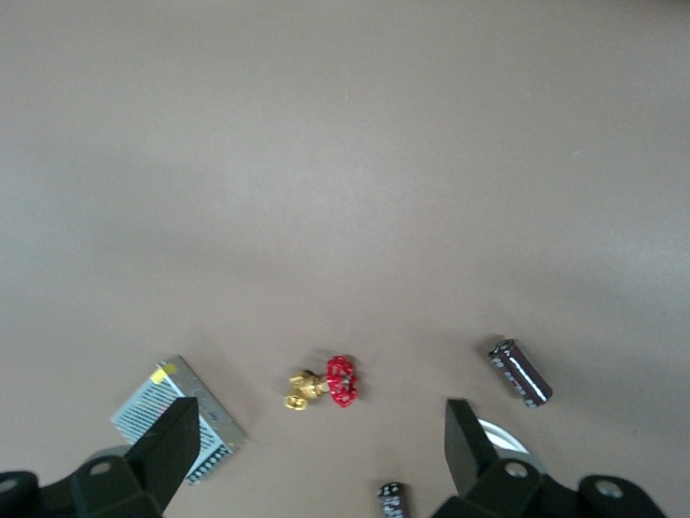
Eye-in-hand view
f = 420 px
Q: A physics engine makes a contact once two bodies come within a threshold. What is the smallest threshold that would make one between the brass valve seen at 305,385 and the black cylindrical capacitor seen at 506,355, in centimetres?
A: 16.2
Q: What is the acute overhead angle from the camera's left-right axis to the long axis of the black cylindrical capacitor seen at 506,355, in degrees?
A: 50
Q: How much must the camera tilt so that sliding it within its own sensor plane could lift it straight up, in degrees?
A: 76
